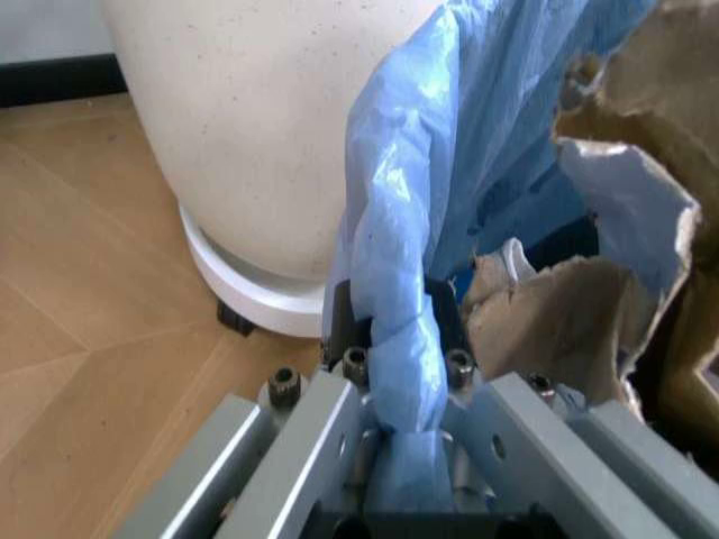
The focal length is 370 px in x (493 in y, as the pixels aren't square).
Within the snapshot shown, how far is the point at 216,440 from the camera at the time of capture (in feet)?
0.256

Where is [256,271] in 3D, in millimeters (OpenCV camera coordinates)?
(-120, 0, 438)

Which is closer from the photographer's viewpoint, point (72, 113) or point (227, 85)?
point (227, 85)

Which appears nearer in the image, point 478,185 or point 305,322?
point 478,185

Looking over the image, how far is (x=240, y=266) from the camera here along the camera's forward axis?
0.440 m

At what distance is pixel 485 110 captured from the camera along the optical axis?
167mm

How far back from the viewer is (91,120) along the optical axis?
0.683 meters

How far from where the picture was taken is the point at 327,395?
0.085 meters

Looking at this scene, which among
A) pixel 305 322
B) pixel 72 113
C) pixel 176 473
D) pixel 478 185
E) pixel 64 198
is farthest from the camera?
pixel 72 113

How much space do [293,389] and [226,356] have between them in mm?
440

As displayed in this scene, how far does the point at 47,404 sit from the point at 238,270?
275 mm

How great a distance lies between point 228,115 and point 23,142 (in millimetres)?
635

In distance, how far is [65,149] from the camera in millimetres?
645

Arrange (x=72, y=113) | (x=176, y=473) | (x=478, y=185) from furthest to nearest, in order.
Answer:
(x=72, y=113) > (x=478, y=185) > (x=176, y=473)

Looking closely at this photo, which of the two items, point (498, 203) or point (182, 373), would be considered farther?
point (182, 373)

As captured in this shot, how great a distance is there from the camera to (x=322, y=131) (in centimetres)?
26.5

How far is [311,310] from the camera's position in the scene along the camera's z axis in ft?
1.408

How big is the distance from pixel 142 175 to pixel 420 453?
689 mm

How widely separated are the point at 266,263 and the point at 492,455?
32.6 centimetres

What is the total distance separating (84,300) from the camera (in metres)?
0.520

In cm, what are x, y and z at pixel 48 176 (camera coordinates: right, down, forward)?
(-52.3, -12.0, 61.4)

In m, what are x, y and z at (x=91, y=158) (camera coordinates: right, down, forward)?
(-0.470, -0.150, 0.641)

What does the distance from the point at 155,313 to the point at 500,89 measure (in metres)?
0.513
